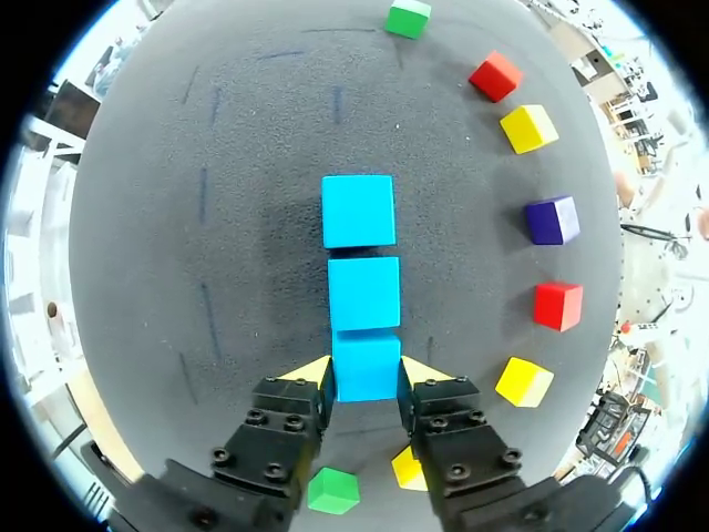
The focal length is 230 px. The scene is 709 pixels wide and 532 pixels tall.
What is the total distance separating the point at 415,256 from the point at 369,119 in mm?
88

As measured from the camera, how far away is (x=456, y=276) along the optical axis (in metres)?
0.133

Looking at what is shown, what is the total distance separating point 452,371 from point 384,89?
0.193 meters

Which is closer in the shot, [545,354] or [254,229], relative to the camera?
[254,229]

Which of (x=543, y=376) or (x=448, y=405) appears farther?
(x=543, y=376)

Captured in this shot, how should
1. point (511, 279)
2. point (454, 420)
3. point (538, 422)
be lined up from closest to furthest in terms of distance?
point (454, 420) < point (511, 279) < point (538, 422)

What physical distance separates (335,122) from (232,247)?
9.3cm

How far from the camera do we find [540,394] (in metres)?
0.120

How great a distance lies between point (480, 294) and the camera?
0.448 feet

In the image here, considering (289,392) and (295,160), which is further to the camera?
(295,160)

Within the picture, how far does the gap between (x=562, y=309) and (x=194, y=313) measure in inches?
9.43

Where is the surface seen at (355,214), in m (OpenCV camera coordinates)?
(-0.004, -0.023, 0.093)

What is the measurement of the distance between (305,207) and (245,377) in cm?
10.8

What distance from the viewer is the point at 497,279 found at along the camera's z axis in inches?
5.43

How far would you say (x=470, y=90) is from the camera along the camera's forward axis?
0.127 metres

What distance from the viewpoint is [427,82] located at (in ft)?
0.400

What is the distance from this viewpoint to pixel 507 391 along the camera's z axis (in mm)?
132

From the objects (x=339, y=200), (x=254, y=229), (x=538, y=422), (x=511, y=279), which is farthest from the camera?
(x=538, y=422)

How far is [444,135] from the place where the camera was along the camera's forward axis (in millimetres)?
126

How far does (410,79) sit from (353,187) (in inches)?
4.32

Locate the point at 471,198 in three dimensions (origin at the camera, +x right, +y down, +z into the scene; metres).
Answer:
(0.067, -0.045, 0.131)

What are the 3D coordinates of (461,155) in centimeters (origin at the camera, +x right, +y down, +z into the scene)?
(6.2, -7.4, 12.8)

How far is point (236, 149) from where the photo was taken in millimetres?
109
